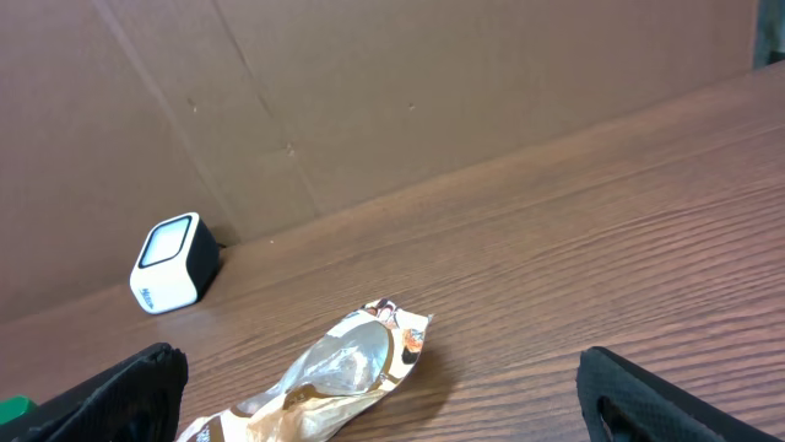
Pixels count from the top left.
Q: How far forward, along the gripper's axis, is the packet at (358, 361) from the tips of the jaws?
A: Around 5.4 in
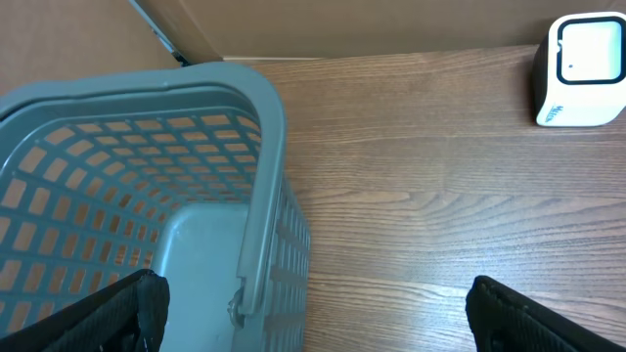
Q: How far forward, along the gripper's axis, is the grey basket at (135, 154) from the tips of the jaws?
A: Around 10.3 in
